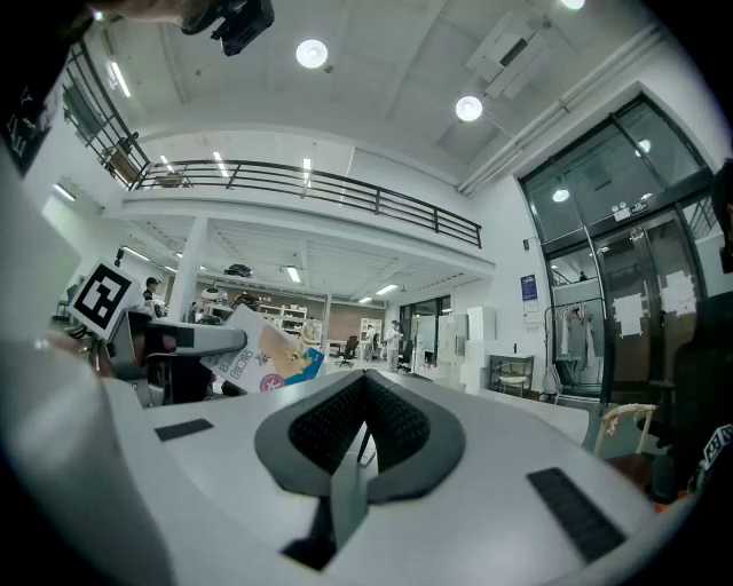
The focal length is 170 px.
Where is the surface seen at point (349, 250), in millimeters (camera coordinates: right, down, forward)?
(-346, -716, 3209)

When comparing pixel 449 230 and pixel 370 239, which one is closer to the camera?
pixel 370 239

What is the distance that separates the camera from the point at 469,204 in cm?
383.2

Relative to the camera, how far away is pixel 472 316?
3.18m

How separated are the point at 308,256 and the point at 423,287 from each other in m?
3.56

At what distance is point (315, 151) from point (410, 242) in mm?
4025

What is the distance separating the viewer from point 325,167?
4.46 m

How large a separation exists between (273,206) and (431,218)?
9.154 ft

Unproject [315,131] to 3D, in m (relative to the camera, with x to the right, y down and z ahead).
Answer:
(-1.069, -3.190, 2.724)

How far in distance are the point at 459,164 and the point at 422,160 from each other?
1.39 metres

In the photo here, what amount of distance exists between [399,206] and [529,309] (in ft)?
9.73

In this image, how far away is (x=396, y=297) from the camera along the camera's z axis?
6.52 m

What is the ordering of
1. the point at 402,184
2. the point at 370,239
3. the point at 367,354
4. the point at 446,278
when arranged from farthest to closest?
the point at 367,354
the point at 446,278
the point at 402,184
the point at 370,239

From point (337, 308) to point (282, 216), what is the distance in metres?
4.96

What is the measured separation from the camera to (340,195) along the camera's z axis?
264.6 centimetres

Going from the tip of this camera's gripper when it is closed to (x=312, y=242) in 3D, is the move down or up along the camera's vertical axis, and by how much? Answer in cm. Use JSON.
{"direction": "up", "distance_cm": 87.5}

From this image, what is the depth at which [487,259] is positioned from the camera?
3.06 meters

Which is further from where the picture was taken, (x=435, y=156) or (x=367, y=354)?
(x=367, y=354)

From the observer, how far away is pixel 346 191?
2.77 metres

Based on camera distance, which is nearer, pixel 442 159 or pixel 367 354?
pixel 442 159

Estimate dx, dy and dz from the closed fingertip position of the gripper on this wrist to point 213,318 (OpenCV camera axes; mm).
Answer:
(-2226, 392, 1893)

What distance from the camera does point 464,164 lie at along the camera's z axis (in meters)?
3.80

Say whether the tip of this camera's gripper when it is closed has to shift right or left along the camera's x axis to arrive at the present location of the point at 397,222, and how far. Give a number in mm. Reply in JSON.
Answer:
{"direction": "right", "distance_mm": 461}

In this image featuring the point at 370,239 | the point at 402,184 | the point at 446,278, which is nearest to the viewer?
the point at 370,239

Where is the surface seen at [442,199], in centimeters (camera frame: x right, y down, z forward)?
(170.7, -203.2, 356.1)

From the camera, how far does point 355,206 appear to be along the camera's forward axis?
269.8 cm

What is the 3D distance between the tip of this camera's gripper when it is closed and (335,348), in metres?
6.92
